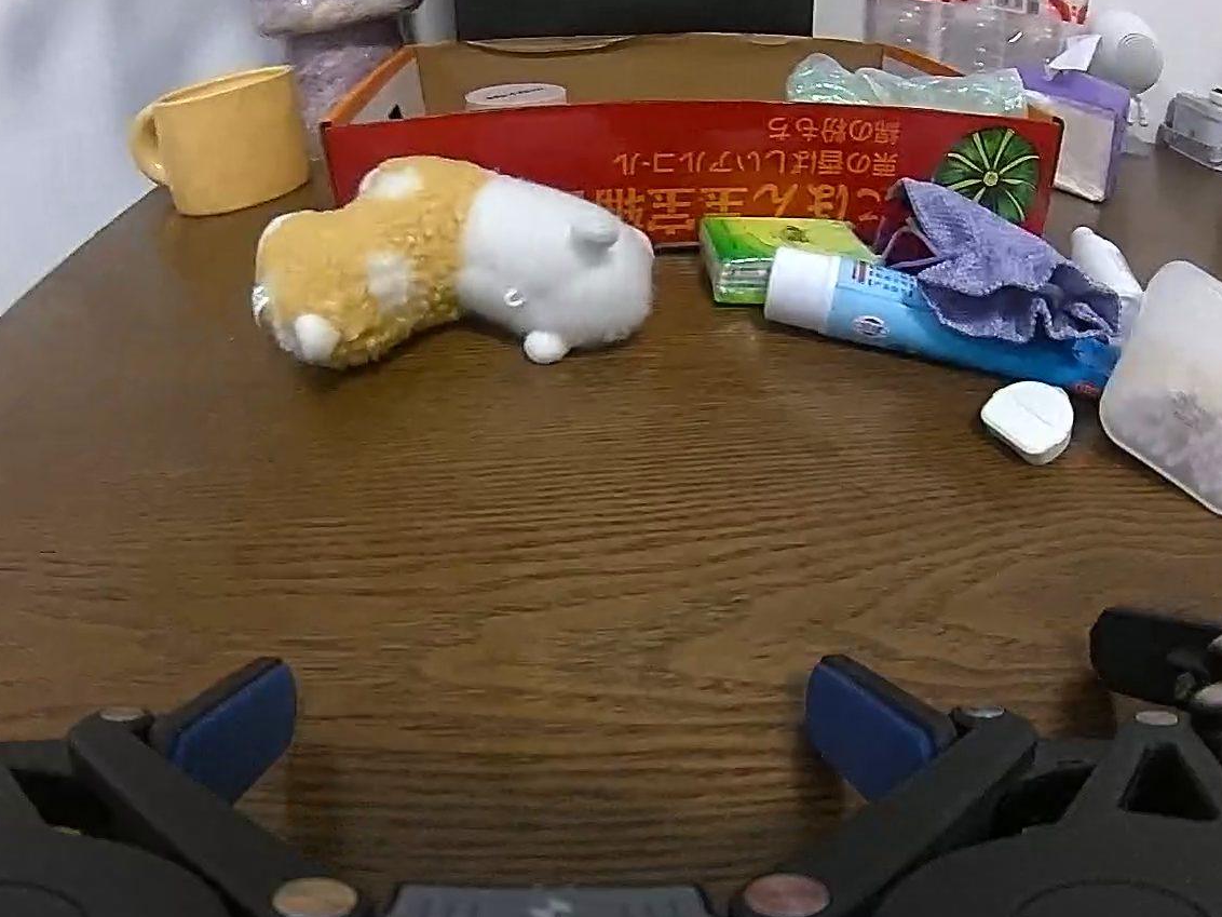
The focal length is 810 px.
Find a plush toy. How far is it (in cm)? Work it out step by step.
Location: (433, 242)
Edges: (256, 265), (652, 255)
Size in the image = sqrt((652 - 256)**2 + (265 - 255)**2) = 396 px
Physical size ~ 13.4 cm
Depth = focal length * physical size / size in the image = 810 * 13.4 / 396 = 27.4 cm
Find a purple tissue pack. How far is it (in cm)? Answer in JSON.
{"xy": [1092, 105], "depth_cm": 39.8}
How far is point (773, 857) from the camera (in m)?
0.131
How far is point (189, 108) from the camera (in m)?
0.411
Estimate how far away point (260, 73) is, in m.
0.473
